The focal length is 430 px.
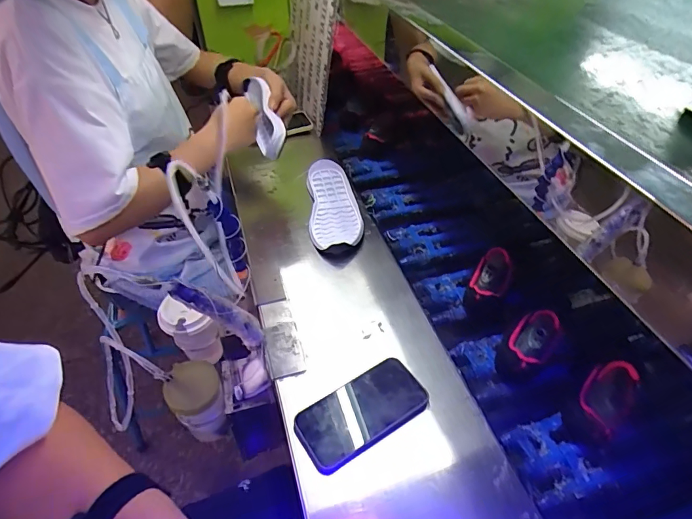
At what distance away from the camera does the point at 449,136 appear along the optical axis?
1.209 meters

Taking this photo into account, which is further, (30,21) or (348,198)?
(348,198)

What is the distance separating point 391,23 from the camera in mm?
1337

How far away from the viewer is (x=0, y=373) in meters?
0.300

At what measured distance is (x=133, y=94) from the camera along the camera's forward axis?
75.8 centimetres

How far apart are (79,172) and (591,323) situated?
2.598ft

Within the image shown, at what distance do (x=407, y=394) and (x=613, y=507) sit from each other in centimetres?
27.2

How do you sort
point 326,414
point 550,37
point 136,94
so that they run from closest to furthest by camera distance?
point 326,414 < point 136,94 < point 550,37

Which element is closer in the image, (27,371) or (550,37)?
(27,371)

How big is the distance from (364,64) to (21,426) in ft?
5.901

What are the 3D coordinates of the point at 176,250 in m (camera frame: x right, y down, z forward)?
(-0.345, -0.018, 0.878)

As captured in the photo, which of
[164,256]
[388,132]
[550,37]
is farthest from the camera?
[550,37]

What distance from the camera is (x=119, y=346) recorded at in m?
0.598

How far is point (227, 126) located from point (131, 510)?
64.3 cm

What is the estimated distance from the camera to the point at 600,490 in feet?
1.729

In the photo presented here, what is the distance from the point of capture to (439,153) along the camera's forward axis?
48.01 inches

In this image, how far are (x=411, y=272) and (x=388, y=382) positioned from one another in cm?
31.6

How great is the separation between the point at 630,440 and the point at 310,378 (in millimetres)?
427

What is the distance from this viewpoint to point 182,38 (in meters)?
0.989

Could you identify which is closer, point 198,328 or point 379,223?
point 198,328

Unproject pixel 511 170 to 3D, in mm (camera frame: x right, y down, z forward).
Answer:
(408, -220, 1064)

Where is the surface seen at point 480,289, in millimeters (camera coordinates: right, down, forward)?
(211, 48, 675)

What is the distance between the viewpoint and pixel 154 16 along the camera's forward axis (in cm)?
95.9
